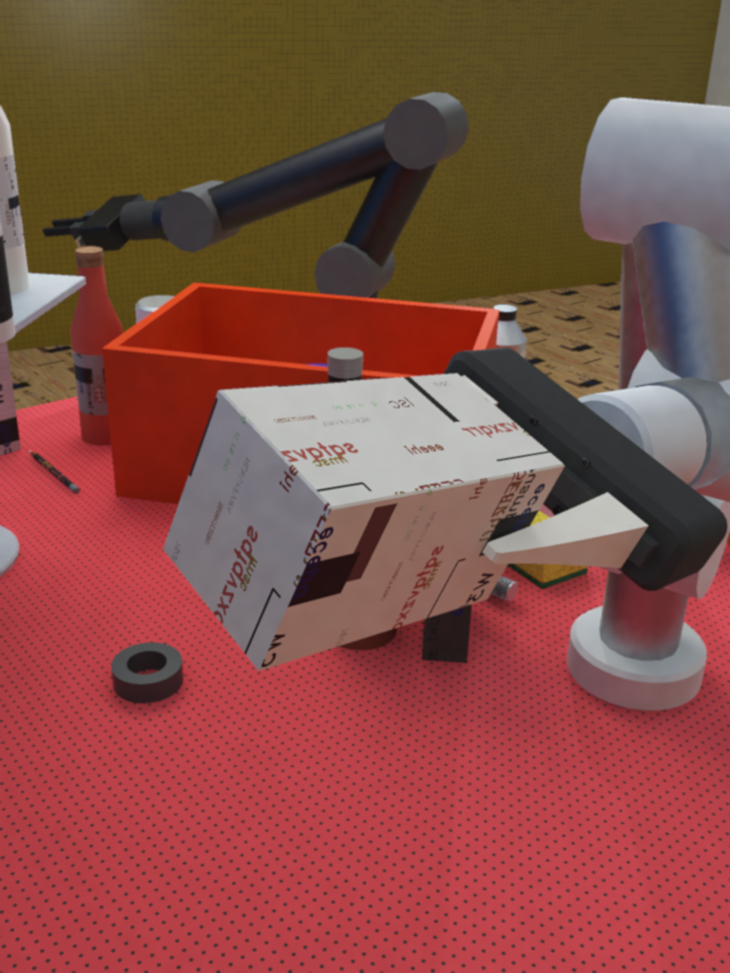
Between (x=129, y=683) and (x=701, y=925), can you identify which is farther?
(x=129, y=683)

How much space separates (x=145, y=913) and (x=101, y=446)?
0.712m

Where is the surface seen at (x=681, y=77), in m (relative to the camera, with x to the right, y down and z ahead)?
(1.358, -1.759, 4.418)

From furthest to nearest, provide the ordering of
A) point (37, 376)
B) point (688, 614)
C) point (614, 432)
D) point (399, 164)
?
point (37, 376) → point (399, 164) → point (688, 614) → point (614, 432)

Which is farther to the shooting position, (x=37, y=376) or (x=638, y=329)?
(x=37, y=376)

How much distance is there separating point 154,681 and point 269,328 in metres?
0.582

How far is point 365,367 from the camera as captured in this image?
1.265 m

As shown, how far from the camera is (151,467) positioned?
1.100 m

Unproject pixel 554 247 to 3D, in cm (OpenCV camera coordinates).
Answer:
(83.1, -104.7, 450.4)

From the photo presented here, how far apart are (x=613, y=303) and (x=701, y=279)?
3989 mm

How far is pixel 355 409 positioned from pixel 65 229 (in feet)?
4.626

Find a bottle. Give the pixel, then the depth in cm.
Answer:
[89, 343], 118.8 cm

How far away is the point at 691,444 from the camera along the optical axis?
535 millimetres

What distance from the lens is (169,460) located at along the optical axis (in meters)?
1.091

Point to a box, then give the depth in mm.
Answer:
(351,508), 331 mm

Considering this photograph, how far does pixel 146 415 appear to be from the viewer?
3.522 feet

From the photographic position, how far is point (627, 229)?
60.9 cm

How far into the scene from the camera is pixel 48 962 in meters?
0.599

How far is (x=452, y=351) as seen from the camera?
1231mm
